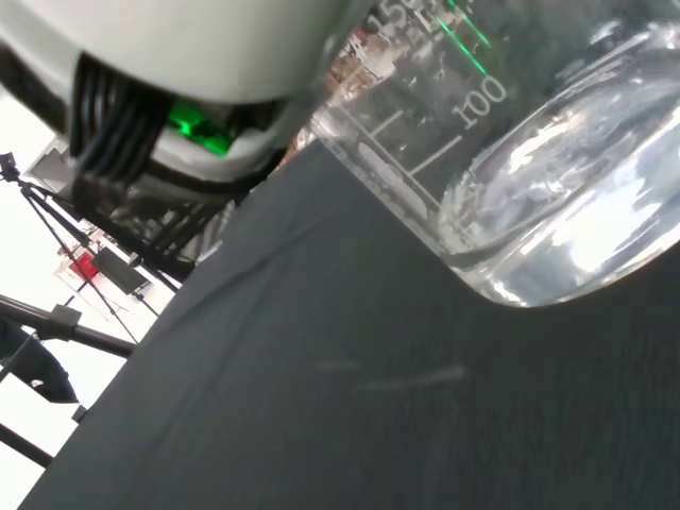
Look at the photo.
### Is it the case that the surface at (250,462) is closer to the camera than the surface at (91,333)? Format: JSON
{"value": true}

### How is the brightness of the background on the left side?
Very bright and washed out

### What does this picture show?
It shows a close-up of a clear marked beaker beside a white robot part, above a dark surface.

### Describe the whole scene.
A clear beaker with white markings is tilted at the upper right, close to a white robot part with black cables and a green light. Below them is a large dark surface that looks like a black cloth. In the bright background on the left there are a tripod, black poles and other equipment.

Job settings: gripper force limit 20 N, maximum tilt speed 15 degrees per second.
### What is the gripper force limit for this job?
20 N

